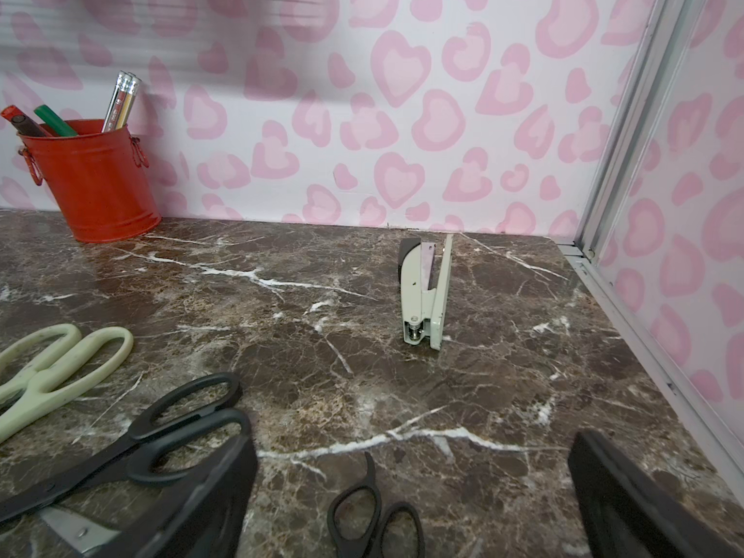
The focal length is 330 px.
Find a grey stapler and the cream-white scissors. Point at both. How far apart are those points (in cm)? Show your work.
Grey stapler: pixel (422, 302), depth ≈ 29.3 cm
Cream-white scissors: pixel (54, 365), depth ≈ 23.7 cm
Gap across the image ≈ 27.4 cm
Depth gap = 29.3 − 23.7 = 5.6 cm
Total distance = √(gap across the image² + depth gap²) = √(27.4² + 5.6²) = 28.0 cm
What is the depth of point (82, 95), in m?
0.420
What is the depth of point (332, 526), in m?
0.174
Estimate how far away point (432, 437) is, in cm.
22.2
